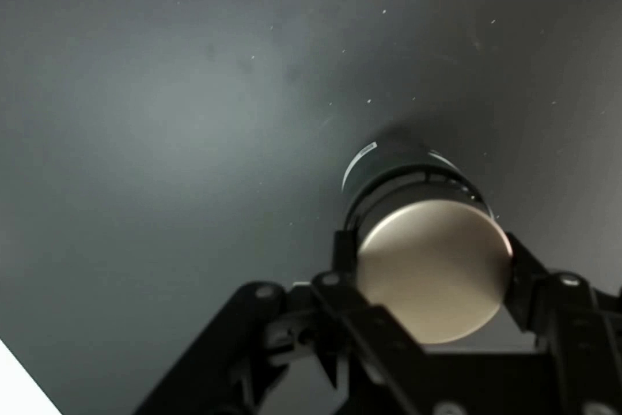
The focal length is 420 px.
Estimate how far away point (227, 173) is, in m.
0.30
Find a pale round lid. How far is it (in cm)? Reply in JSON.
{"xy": [435, 254], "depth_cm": 14.5}
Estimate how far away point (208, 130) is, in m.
0.29
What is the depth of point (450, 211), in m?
0.14
